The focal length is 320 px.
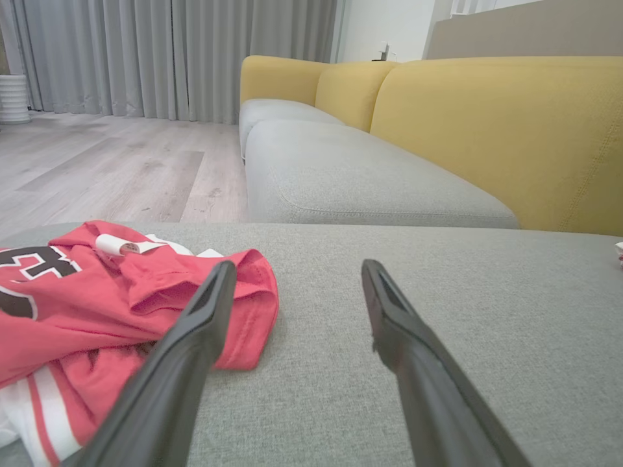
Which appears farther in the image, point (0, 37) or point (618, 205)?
point (0, 37)

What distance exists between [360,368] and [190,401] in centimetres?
16.0

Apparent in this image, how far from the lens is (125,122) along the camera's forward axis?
2.864 m

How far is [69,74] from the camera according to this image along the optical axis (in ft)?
9.574

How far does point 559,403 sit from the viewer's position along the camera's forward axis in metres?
0.197

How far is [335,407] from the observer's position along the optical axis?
177 millimetres

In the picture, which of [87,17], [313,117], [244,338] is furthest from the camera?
[87,17]

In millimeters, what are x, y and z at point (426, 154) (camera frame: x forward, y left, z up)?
(1146, -407, 278)

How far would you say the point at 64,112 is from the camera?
119.47 inches

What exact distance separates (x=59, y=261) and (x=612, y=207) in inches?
36.25

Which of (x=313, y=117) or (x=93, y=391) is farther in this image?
(x=313, y=117)

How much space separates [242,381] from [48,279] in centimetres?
12.4

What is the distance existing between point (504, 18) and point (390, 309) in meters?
1.586

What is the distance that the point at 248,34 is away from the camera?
3.153 metres

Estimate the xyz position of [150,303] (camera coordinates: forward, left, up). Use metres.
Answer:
(0.170, 0.089, -0.039)

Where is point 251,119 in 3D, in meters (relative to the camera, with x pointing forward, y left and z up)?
(1.716, 0.323, 0.613)

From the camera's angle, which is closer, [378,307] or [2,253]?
[378,307]

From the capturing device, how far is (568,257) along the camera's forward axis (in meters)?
0.403

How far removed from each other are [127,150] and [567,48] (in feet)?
7.383

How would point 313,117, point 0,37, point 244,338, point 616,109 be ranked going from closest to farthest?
point 244,338, point 616,109, point 313,117, point 0,37

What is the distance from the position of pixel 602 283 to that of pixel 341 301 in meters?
0.308

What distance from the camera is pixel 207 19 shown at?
3.019m

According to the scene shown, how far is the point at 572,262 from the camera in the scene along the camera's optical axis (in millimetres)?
388
